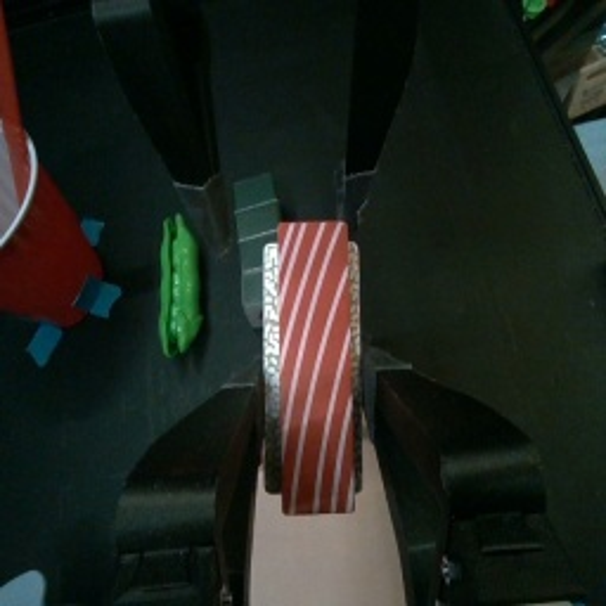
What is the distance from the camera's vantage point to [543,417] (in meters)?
0.255

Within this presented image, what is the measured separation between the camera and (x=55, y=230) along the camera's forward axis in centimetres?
25.3

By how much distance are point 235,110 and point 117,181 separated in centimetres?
12.6

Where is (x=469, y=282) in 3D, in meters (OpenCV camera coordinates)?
(0.129, -0.013, 0.288)

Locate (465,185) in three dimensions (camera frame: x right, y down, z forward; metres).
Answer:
(0.136, -0.076, 0.311)

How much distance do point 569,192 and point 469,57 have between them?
131 millimetres

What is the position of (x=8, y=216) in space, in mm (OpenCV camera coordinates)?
(-188, -43, 233)

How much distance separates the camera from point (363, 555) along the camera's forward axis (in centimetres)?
23.4

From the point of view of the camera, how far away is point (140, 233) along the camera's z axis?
1.104 feet

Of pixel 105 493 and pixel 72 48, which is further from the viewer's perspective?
pixel 72 48

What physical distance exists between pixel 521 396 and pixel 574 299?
7.2 cm

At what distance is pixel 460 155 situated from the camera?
1.050 ft

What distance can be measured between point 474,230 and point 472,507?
0.857 feet

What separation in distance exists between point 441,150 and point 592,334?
15.9 cm

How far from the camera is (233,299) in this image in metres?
0.307

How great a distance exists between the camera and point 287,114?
0.357 metres

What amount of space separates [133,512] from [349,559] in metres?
0.198

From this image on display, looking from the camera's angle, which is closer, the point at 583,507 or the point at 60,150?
the point at 583,507

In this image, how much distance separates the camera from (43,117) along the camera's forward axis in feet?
1.277

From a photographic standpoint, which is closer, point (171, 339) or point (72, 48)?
point (171, 339)

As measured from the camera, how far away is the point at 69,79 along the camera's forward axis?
40.2 cm
